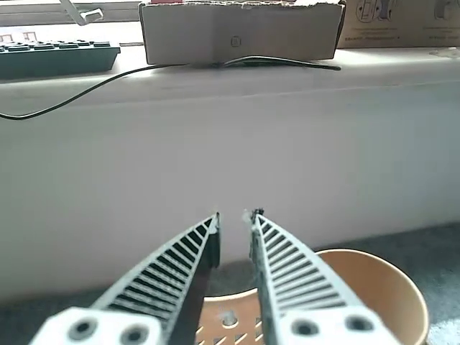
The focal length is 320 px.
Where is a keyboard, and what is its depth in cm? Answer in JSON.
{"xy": [40, 59], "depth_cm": 28.1}
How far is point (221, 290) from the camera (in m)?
0.425
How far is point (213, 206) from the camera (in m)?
0.411
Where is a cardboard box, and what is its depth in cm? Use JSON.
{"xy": [211, 31], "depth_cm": 29.3}
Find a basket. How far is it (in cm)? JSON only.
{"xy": [231, 318], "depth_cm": 22.9}
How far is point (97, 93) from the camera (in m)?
0.289
